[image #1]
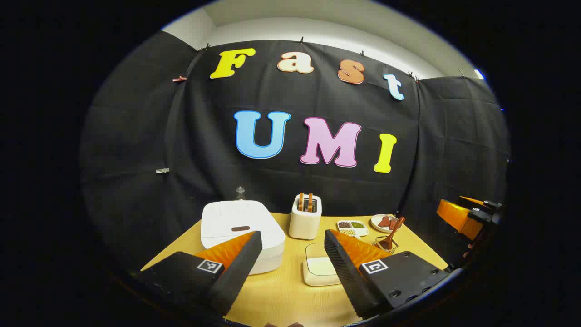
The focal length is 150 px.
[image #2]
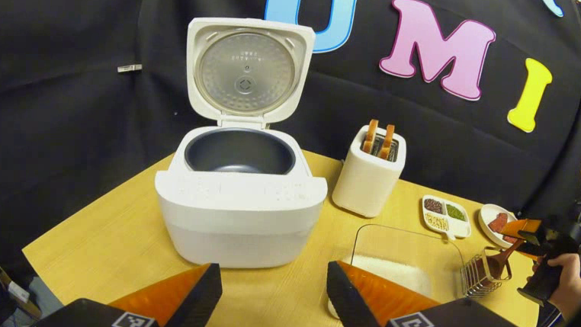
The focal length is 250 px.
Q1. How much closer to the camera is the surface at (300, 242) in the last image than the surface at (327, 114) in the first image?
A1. 43.6 centimeters

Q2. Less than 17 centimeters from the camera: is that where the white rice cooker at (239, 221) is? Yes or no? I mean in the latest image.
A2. no

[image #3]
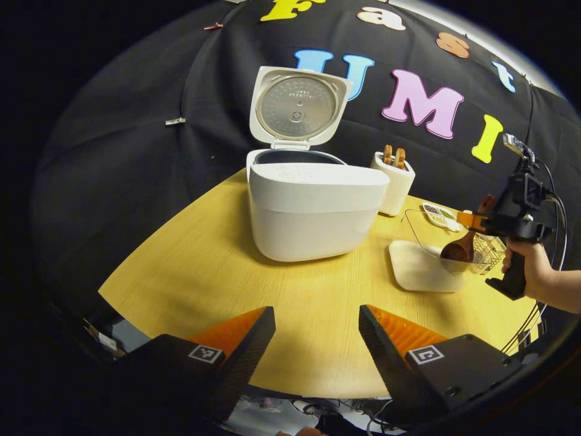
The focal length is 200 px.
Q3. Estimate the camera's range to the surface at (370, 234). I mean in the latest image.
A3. 44.5 centimeters

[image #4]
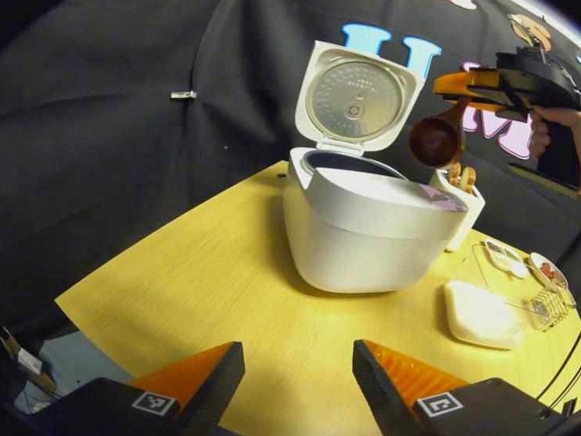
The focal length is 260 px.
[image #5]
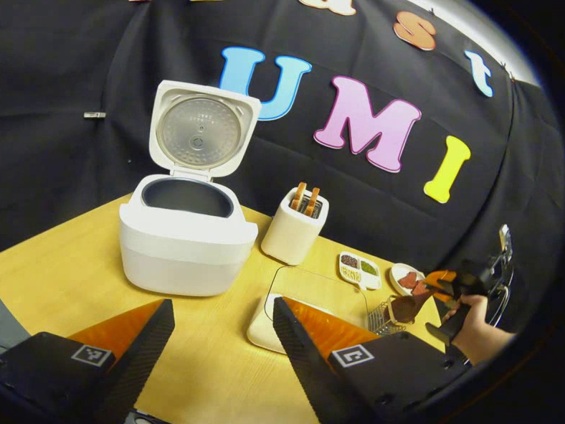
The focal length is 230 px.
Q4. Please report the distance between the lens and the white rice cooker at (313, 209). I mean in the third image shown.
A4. 25.2 centimeters

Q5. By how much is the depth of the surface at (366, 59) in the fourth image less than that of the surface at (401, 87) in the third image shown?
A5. 12.8 centimeters

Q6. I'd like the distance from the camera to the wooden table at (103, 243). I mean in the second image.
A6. 33.3 centimeters

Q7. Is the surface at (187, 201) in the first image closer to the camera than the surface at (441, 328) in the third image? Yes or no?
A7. no

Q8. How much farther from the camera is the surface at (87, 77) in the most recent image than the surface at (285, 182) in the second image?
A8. 20.0 centimeters

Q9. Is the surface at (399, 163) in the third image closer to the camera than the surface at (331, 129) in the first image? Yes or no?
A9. yes

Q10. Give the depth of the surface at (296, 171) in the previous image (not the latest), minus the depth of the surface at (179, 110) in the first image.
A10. -30.8 centimeters

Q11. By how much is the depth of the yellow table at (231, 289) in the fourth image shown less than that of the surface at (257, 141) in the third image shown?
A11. 42.5 centimeters

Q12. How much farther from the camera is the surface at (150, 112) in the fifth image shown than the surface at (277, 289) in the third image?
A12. 40.7 centimeters

